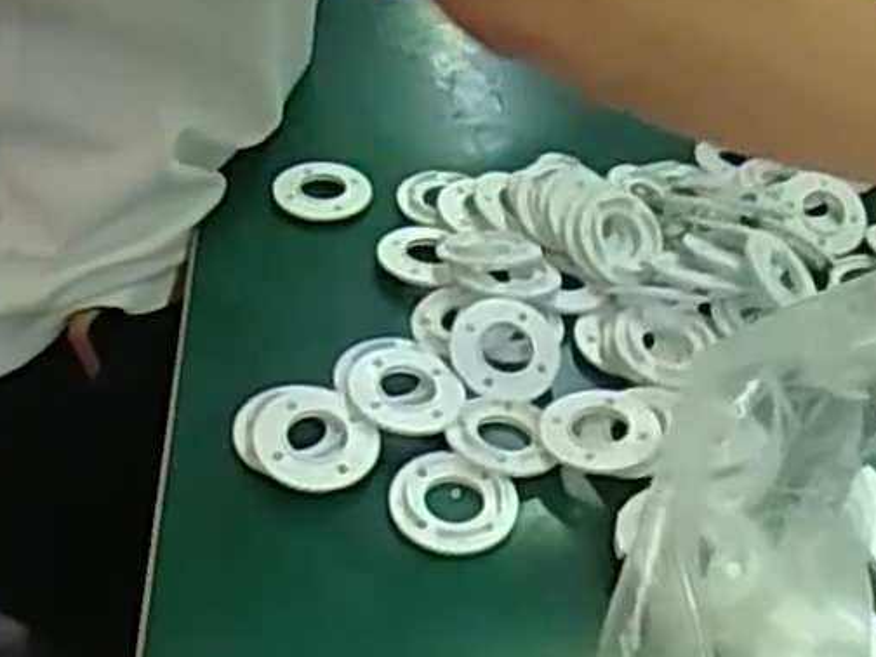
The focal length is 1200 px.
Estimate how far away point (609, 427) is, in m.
0.44
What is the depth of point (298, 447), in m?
0.43
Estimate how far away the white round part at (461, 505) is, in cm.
41.9
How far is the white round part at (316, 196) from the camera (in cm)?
56.1
